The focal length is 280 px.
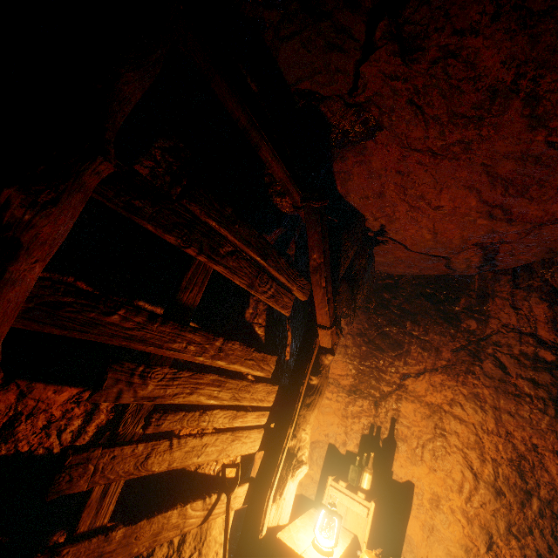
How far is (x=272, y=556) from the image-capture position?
286 centimetres

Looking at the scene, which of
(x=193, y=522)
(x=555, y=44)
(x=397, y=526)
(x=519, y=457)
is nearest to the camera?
(x=555, y=44)

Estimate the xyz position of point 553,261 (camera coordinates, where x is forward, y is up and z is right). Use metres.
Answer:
(3.54, 0.23, 3.48)

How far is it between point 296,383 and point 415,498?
105 inches

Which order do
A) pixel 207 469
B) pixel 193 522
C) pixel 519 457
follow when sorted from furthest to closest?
pixel 519 457 → pixel 207 469 → pixel 193 522

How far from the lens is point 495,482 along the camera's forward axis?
3.53m

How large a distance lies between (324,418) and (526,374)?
3012mm

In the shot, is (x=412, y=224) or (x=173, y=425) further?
(x=412, y=224)

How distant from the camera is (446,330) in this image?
4637 millimetres

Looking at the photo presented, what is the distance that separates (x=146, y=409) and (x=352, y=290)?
9.76 feet

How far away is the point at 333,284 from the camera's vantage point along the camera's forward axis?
3643mm

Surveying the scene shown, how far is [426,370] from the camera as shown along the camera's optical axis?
454 cm

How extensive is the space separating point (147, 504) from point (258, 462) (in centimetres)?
244

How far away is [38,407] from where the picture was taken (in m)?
1.92

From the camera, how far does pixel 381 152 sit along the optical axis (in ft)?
9.23

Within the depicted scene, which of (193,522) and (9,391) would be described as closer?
(9,391)

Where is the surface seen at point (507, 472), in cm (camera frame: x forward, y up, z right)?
(353, -245, 289)

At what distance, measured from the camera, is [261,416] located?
10.0ft

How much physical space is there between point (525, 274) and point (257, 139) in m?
4.01

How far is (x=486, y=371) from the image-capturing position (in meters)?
4.00

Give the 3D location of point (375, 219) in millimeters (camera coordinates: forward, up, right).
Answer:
(3807, 815, 1314)

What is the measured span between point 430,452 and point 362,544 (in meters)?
1.51

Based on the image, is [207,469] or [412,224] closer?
[207,469]
